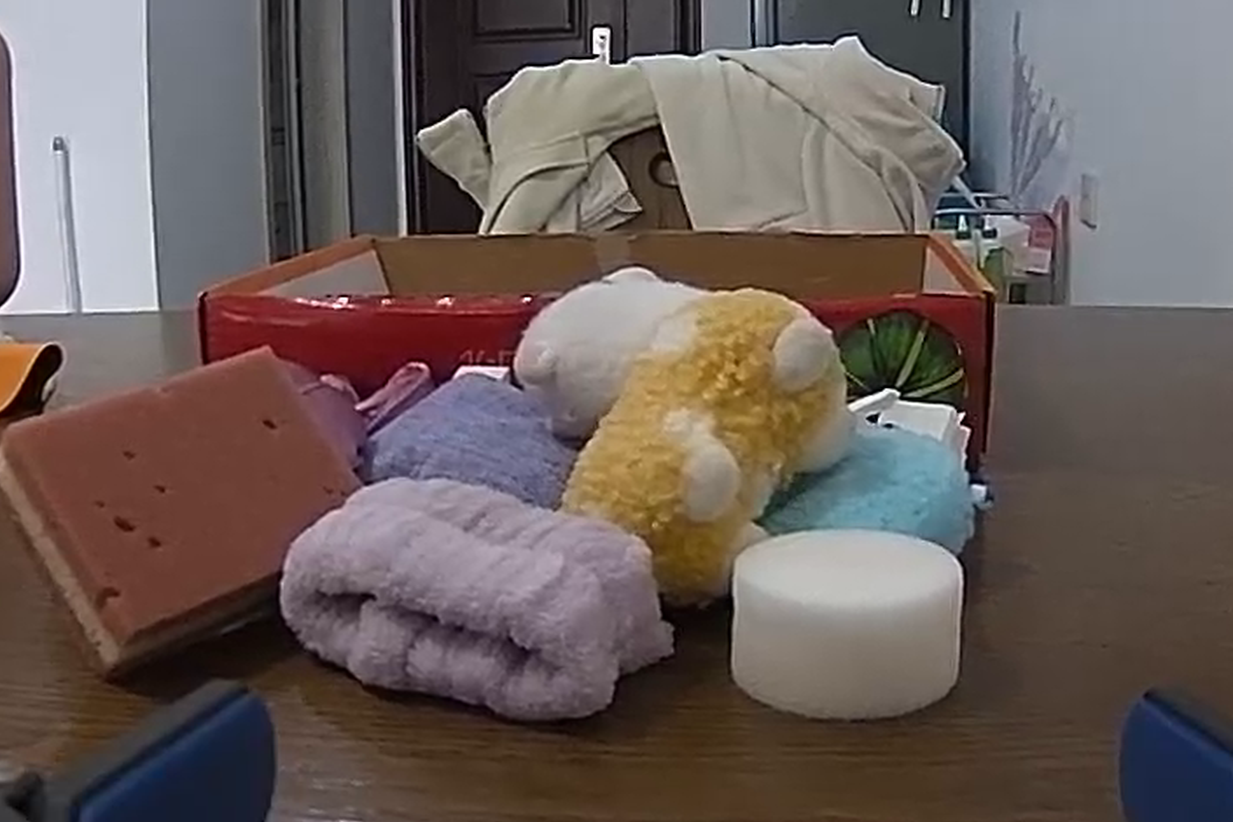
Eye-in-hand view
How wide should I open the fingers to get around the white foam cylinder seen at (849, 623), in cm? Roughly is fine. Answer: Approximately 6 centimetres.
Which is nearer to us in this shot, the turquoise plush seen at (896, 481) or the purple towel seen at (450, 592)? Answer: The purple towel is nearer.
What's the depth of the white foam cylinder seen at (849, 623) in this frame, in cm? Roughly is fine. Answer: About 31 centimetres from the camera.
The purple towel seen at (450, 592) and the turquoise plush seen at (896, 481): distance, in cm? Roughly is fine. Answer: ~14 centimetres
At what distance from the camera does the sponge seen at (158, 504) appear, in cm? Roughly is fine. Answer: I'd estimate 34 centimetres.
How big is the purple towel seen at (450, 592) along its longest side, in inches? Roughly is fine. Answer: It comes to about 4 inches.
